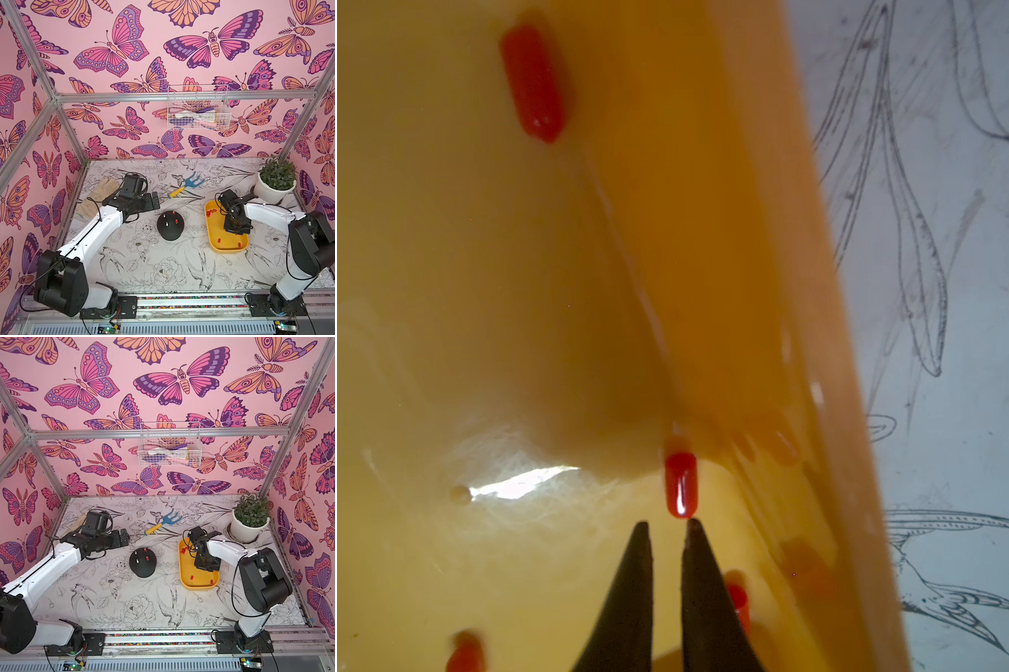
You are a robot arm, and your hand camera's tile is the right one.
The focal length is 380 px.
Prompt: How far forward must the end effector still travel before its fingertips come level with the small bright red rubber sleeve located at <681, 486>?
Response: Around 0.017 meters.

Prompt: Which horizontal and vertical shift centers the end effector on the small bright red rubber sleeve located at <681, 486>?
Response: Right: 0.004 meters, up: 0.001 meters.

